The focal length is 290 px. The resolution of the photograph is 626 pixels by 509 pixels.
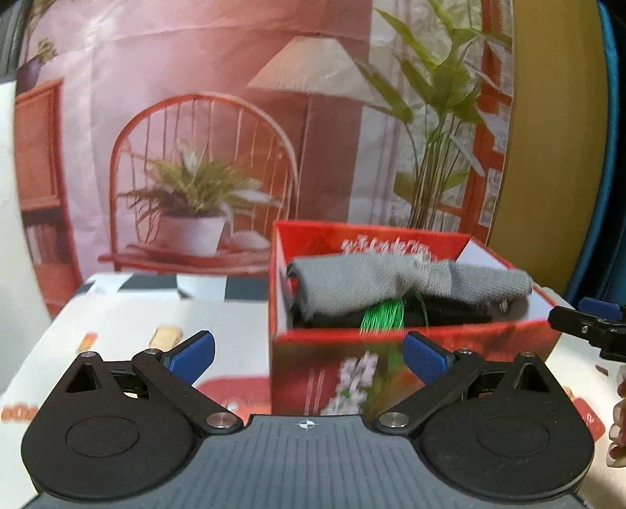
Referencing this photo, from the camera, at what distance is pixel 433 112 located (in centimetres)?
50.2

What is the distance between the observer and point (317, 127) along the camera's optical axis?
1.643ft

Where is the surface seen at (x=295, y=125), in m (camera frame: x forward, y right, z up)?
(0.494, -0.024, 0.251)

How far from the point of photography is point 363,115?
0.498 meters

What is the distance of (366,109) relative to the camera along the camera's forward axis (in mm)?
493

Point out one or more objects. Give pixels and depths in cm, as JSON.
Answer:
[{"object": "rolled gray cloth", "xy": [391, 278], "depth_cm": 26.8}, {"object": "printed backdrop", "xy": [196, 118], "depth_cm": 46.1}, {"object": "patterned tablecloth", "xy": [129, 329], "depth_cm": 32.5}, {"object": "cloth green tinsel", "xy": [382, 315], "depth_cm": 24.7}, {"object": "red box", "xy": [391, 368], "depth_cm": 19.1}]

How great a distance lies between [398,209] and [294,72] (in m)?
0.346

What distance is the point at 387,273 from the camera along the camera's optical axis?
0.270 meters

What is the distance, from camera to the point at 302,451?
0.165 feet

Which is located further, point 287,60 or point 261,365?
point 287,60

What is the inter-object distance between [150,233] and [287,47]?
45.6cm

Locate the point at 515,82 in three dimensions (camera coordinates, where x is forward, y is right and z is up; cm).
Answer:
(46.0, 49.5, 43.2)

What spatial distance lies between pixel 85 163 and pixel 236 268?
410mm

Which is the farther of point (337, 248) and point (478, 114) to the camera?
point (478, 114)

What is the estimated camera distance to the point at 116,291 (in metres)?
0.399

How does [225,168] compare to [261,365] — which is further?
[225,168]

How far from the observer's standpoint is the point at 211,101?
45.1 cm

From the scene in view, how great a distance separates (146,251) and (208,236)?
0.148 meters
